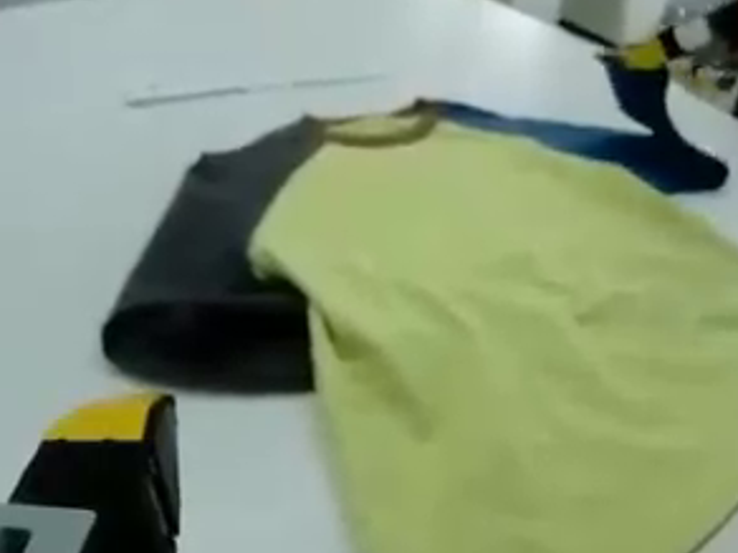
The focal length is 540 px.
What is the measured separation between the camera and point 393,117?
48.6 centimetres

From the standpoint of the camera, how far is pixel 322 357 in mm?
265

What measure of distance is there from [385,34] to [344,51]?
11.7 cm

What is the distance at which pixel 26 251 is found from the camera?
12.49 inches

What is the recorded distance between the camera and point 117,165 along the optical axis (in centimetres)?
40.3

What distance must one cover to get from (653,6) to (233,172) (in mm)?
4165

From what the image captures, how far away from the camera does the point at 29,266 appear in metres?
0.307

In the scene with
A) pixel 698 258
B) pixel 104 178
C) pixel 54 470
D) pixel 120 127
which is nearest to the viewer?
pixel 54 470

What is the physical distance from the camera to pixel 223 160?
0.406 meters

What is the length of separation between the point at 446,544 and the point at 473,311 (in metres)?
0.139

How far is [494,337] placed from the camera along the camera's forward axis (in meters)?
0.287

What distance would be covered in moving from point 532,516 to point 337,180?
0.901 ft

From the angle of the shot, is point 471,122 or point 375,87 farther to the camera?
point 375,87

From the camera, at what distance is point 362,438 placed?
242 mm

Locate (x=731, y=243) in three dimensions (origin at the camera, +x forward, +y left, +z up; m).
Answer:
(0.354, -0.284, 0.016)

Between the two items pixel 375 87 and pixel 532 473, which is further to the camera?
pixel 375 87

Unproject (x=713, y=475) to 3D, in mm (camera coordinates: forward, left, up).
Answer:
(212, -161, -108)

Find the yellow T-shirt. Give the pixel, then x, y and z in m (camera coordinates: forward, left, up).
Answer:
(519, 339), at (0.285, -0.081, -0.036)
